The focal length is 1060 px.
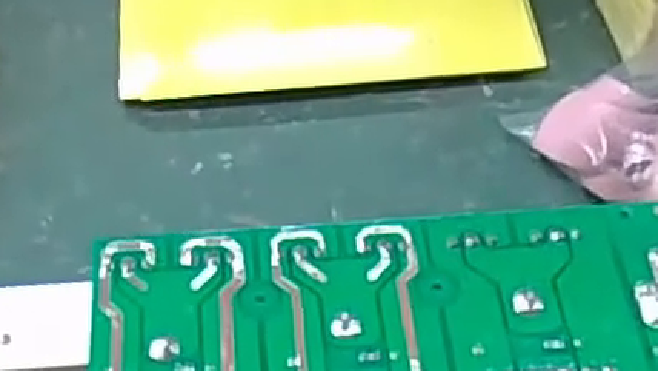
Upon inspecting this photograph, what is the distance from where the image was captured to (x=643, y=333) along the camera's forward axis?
0.275m

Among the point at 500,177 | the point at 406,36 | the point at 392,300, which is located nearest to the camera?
the point at 392,300

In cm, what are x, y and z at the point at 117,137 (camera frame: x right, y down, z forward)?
(-8.5, -1.9, 42.1)

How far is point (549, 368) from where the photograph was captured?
10.53 inches

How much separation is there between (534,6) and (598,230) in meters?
0.197

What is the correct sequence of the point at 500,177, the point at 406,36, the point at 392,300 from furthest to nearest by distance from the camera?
the point at 406,36 > the point at 500,177 > the point at 392,300

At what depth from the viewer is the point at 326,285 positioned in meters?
0.280

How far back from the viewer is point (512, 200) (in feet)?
1.327

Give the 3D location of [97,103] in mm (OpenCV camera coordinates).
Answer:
(-96, -34, 431)

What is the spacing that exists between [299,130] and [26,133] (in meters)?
0.111

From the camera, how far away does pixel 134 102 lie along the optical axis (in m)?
0.431

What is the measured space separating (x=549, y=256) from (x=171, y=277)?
0.101 m

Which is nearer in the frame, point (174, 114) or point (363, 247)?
point (363, 247)

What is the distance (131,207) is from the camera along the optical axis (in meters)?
0.402

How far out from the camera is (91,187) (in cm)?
40.7

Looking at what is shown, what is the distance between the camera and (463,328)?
27.4 cm

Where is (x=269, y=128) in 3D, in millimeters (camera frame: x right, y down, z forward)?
(-24, -23, 426)

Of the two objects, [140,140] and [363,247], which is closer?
[363,247]

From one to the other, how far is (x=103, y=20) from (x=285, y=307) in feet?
0.746

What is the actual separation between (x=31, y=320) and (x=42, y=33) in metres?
0.204

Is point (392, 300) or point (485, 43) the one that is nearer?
point (392, 300)

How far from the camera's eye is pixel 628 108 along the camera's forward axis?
386 mm
